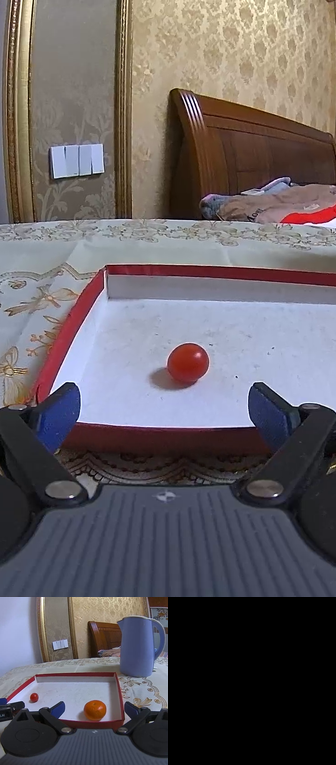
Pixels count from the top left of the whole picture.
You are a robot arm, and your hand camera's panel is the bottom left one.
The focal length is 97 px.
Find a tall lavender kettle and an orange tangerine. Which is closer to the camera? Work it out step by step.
Tall lavender kettle: at (137, 647), depth ≈ 30.7 cm
Orange tangerine: at (95, 710), depth ≈ 16.9 cm
Comparison: 16.9 < 30.7
Closer to the camera: orange tangerine
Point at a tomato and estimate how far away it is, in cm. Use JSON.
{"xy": [34, 697], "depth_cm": 23.3}
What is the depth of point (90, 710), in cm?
17.1
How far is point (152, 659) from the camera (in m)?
0.324
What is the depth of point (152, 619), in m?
0.270
